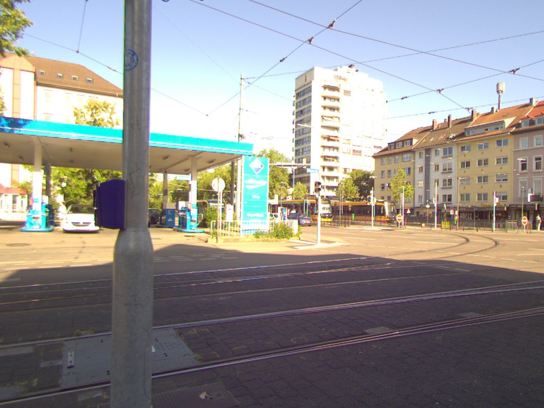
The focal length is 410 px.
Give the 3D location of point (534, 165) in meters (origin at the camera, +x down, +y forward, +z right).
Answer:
(-5.54, 56.95, 38.98)

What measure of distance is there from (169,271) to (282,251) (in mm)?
5924

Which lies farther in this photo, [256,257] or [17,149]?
[17,149]

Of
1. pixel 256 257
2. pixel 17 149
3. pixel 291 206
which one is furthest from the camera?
pixel 291 206

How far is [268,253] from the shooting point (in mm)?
13302

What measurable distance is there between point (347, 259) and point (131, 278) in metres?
5.93

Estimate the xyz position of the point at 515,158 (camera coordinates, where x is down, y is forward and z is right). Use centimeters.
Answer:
(-678, 5959, 3764)

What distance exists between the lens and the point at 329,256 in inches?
462

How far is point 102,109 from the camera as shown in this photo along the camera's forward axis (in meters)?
53.2

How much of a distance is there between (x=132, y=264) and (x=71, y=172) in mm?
41147

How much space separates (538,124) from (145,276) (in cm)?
6440

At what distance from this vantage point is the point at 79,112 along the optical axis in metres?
54.6

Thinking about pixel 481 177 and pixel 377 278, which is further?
pixel 481 177

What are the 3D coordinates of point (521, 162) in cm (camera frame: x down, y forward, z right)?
(-634, 6123, 3981)

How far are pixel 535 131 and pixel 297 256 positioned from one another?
59.7 m

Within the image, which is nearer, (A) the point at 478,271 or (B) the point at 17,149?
(A) the point at 478,271

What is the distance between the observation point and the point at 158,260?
1171 cm

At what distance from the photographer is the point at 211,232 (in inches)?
714

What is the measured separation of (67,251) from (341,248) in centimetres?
952

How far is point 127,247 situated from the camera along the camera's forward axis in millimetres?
15199

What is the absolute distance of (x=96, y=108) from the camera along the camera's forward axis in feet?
173

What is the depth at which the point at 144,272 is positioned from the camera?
9.01 metres

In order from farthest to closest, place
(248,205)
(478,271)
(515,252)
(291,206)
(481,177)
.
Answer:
1. (481,177)
2. (291,206)
3. (248,205)
4. (515,252)
5. (478,271)
